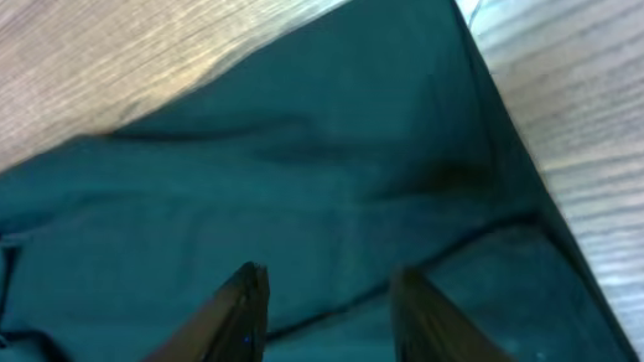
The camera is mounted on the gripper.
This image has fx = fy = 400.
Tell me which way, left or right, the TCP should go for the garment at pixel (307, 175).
left
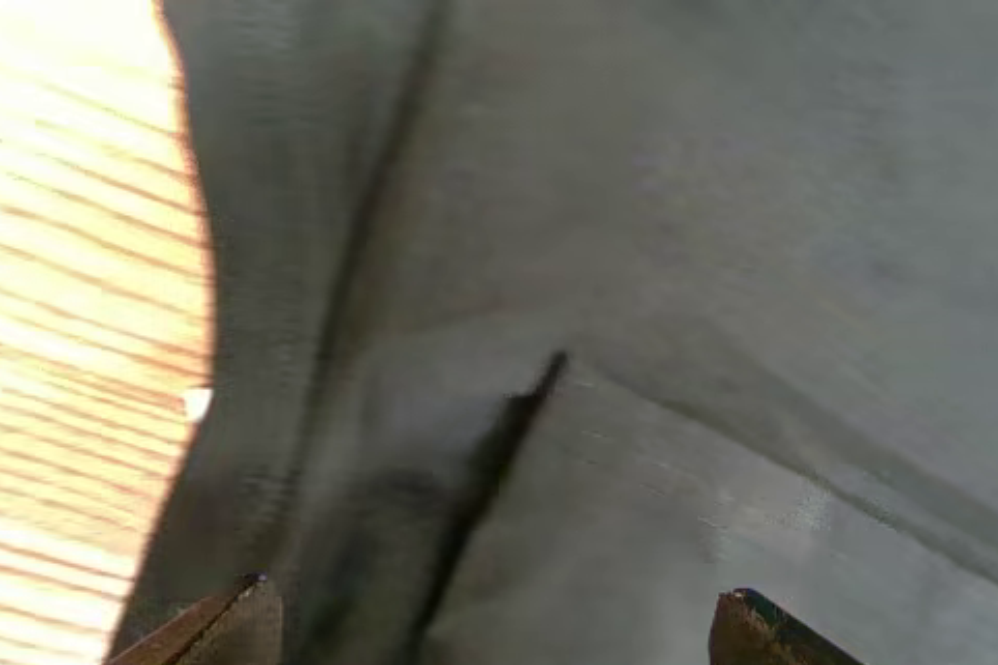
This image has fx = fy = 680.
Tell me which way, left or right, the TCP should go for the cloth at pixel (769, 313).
right
